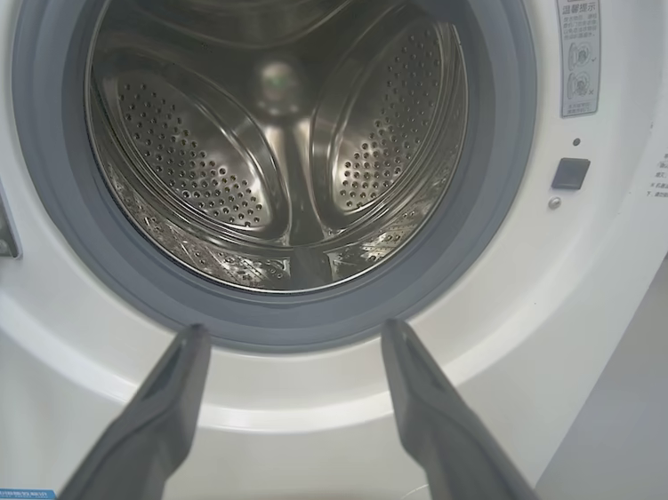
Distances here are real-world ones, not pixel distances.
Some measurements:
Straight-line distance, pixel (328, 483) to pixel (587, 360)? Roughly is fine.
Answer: 10 inches
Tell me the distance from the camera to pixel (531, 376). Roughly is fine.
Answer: 15 inches
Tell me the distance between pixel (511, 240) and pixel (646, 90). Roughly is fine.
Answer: 5 inches
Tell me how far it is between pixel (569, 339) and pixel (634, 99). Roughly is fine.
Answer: 7 inches
